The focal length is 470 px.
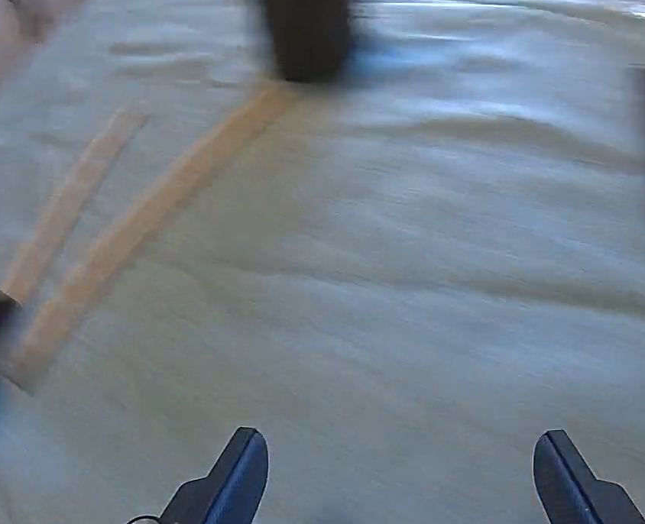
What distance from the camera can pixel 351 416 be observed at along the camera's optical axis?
18.1 cm

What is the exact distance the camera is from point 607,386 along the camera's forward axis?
0.17m

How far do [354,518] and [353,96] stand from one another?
238 millimetres

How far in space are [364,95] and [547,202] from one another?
132 mm

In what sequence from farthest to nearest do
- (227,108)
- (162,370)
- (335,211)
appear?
(227,108)
(335,211)
(162,370)

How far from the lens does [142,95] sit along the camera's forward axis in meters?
0.33

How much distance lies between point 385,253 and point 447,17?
229 millimetres

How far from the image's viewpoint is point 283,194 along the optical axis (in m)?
0.25

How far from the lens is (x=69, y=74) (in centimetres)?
38.3

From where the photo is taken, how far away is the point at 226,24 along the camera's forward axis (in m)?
0.37

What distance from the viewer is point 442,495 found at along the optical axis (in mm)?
158

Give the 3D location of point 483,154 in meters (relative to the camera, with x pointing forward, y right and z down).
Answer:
(0.244, 0.087, -0.061)

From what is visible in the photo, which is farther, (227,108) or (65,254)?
(227,108)

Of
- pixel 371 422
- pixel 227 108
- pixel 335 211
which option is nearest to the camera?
pixel 371 422

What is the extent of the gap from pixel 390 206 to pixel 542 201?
0.261ft

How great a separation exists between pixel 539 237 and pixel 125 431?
21.7 cm

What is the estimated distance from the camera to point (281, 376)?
19.6cm

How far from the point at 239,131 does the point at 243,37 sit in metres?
0.12

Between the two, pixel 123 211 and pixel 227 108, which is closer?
pixel 123 211

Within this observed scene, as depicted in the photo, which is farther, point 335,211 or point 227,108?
point 227,108

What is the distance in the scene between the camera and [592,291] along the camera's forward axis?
192 millimetres

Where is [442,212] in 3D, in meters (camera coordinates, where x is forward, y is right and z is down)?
(0.227, 0.059, -0.025)

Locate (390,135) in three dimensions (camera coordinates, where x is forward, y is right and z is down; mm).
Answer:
(261, 37, -73)
